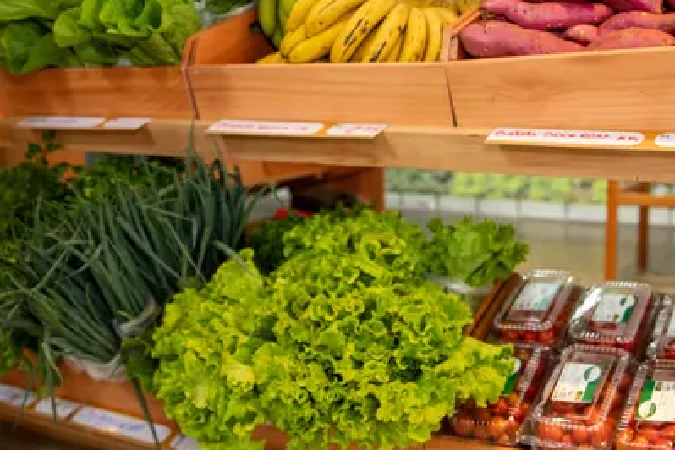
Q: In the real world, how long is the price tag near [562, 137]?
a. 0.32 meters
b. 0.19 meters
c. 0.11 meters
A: b.
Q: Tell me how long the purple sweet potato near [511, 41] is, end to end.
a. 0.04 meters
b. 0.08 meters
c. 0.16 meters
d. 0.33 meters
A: c.
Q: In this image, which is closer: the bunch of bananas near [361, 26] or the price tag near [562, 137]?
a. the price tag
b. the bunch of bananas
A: a.
